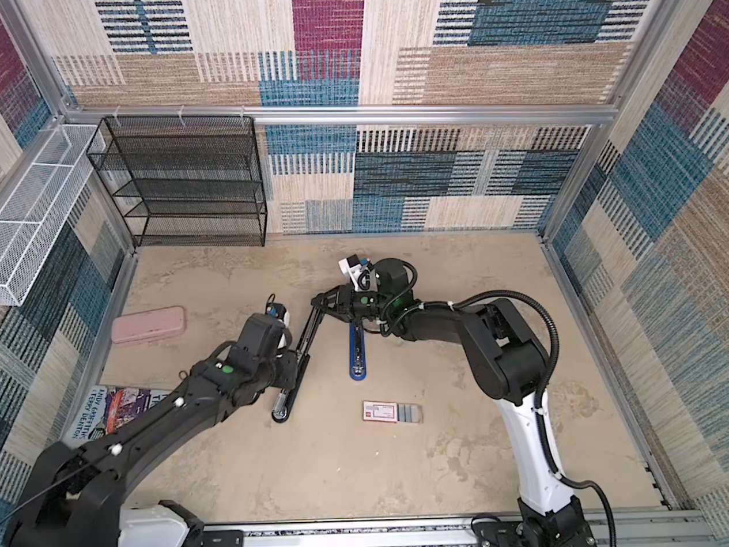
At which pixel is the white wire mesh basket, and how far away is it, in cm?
(11, 255), 73.2 cm
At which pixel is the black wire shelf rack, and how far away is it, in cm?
(179, 181), 113.5 cm
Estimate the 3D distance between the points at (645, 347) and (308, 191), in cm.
84.7
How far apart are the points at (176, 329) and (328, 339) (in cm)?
35.9
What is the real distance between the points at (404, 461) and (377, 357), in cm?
23.1
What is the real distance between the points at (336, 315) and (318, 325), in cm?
6.4
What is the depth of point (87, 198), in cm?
107.2
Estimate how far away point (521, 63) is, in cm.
91.7
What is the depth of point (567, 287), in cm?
119.0
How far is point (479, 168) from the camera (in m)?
1.14
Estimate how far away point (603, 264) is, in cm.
105.7
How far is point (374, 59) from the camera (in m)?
0.90
